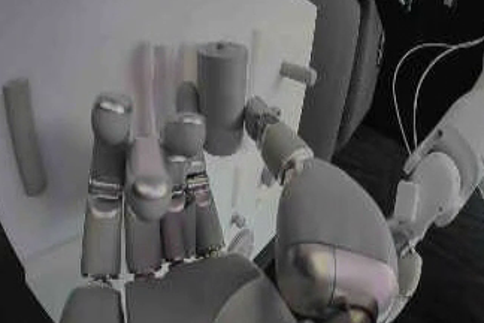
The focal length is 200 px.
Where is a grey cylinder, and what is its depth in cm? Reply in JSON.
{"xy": [220, 65], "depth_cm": 11.9}
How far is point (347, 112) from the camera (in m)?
0.880
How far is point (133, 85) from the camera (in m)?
0.121
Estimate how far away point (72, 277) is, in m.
0.106
